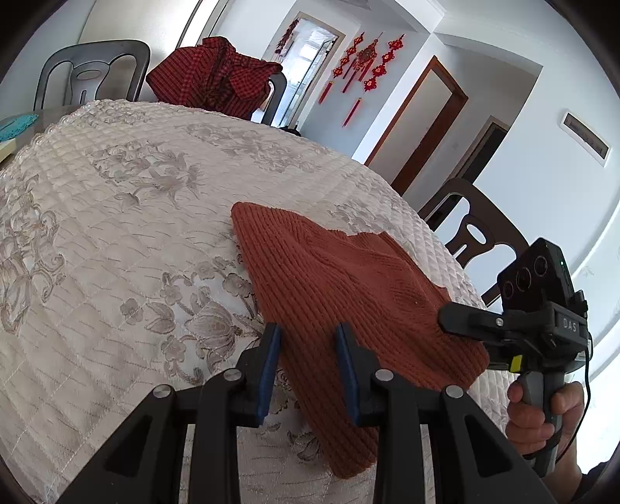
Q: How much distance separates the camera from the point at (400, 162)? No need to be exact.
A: 2663 millimeters.
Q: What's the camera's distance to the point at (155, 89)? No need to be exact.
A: 491 millimeters.
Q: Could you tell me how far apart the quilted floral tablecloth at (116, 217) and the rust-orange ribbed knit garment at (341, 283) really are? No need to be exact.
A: 189 millimeters.
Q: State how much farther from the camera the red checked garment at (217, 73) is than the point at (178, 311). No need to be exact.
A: 397 millimeters.
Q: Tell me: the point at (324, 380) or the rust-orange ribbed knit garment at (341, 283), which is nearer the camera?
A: The point at (324, 380).
